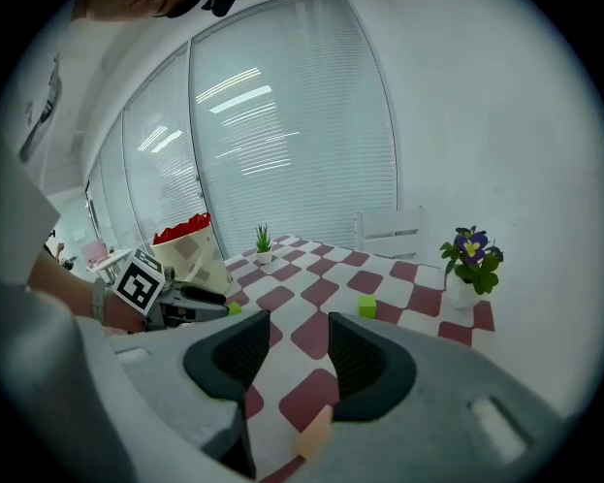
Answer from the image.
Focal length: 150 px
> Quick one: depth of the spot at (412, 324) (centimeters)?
About 20 centimeters.
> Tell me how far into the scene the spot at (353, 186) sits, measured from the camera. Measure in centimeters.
Maybe 67 centimeters.
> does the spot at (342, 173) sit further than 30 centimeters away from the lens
yes
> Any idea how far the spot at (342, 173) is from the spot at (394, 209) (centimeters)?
Somewhere around 32 centimeters.
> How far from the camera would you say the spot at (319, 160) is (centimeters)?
65 centimeters or so.
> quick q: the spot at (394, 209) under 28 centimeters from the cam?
no
